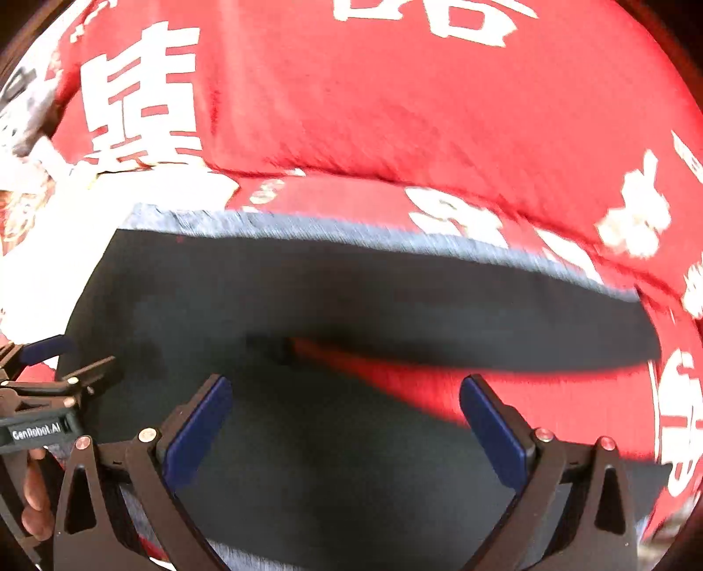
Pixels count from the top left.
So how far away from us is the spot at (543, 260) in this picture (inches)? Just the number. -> 10.3
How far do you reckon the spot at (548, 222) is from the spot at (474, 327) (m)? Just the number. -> 0.237
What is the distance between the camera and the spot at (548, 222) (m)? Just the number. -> 0.292
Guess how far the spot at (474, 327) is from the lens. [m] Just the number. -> 0.204
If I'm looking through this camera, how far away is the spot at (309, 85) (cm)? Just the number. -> 24.3
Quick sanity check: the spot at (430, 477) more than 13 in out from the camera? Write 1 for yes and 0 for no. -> 0
